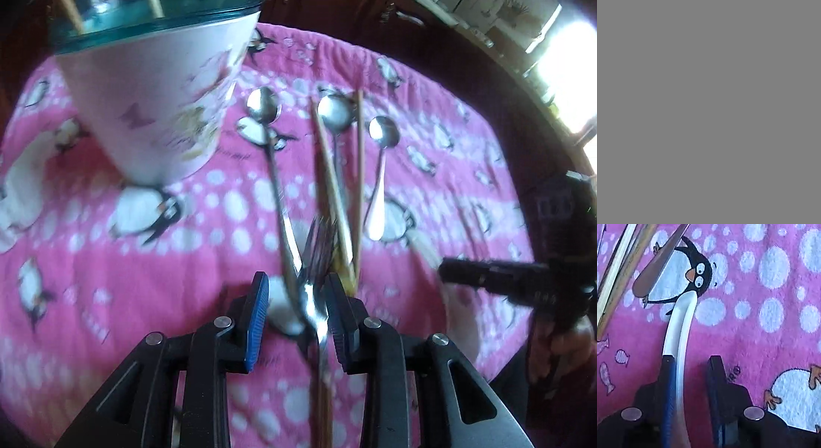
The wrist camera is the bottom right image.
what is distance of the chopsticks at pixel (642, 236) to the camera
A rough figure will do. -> 176 mm.
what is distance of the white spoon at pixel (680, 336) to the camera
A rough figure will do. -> 142 mm.
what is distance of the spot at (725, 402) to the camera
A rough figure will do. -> 94 mm.
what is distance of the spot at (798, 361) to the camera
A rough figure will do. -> 112 mm.
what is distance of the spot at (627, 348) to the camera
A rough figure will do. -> 164 mm.
